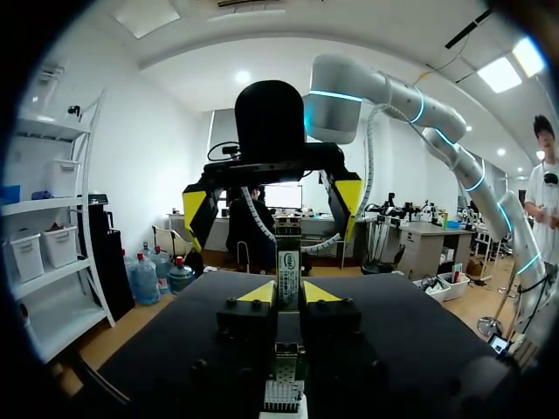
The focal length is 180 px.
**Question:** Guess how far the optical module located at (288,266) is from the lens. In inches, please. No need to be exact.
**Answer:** 4 in

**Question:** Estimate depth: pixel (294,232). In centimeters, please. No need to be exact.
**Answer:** 10 cm

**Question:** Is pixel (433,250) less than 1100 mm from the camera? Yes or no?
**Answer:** No

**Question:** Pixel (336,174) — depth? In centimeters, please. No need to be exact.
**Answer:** 13 cm

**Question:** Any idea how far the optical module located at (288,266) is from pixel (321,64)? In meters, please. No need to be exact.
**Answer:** 0.31 m

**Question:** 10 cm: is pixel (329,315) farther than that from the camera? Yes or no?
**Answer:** No

